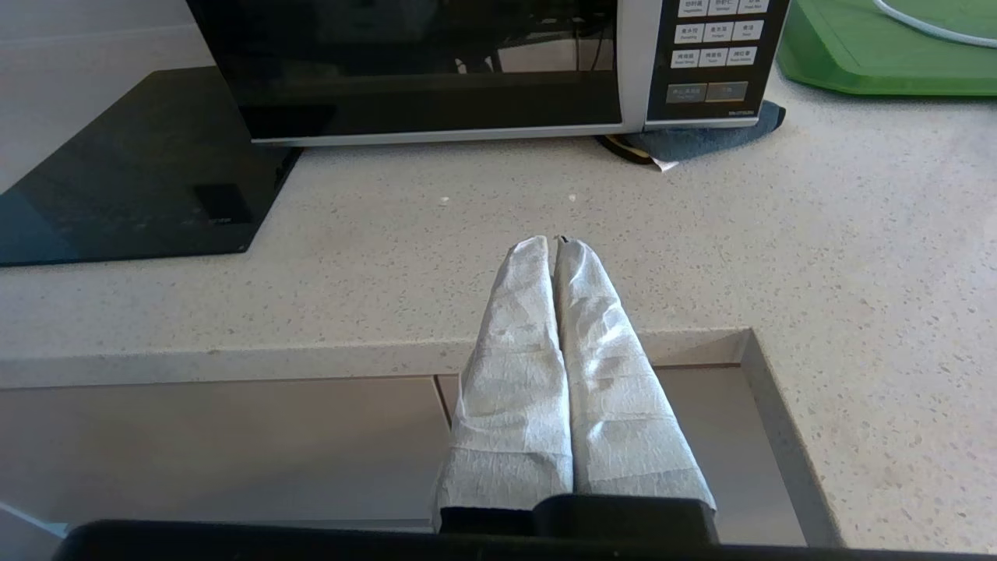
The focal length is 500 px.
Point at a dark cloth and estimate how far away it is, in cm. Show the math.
Position in the image: (702, 140)
Edge pixels: (617, 156), (783, 120)
Apparent span = √((783 − 617)² + (156 − 120)²) = 170 px
Physical span ≈ 16.4 cm
Depth = focal length × physical span / apparent span = 500 × 16.4 / 170 = 48.2 cm
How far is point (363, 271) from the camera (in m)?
0.354
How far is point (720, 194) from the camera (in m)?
0.413
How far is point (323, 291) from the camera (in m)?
0.345
